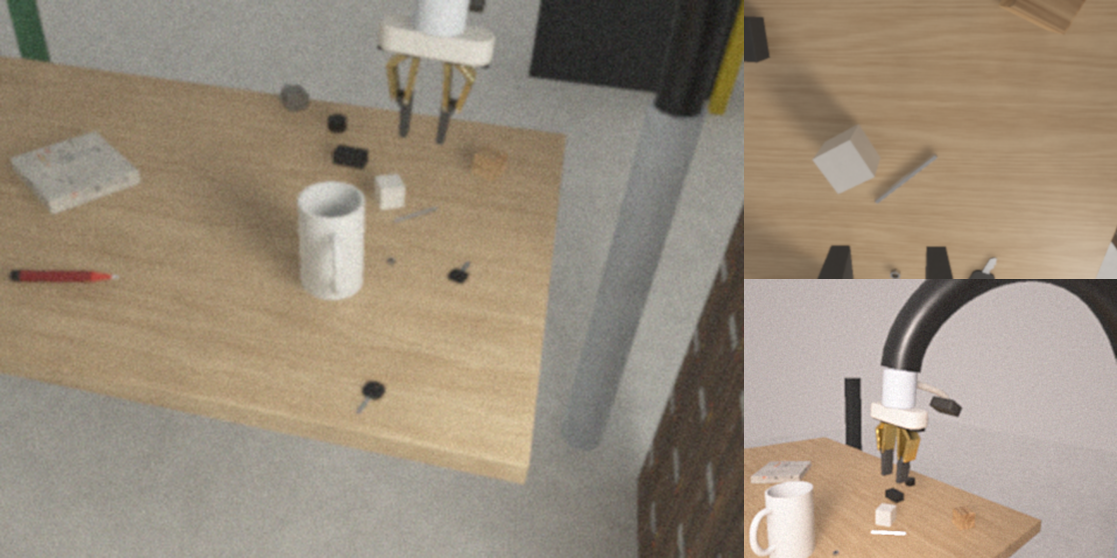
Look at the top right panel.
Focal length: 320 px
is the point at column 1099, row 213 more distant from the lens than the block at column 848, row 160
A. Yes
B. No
A.
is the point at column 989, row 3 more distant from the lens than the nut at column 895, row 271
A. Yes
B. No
B.
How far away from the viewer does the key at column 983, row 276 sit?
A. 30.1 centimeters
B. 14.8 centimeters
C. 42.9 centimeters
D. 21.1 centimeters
A.
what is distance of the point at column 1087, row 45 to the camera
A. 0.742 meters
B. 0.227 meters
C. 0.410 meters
B.
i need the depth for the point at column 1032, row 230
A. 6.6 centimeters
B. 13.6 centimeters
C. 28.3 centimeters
C.
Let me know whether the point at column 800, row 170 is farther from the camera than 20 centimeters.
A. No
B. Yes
B.
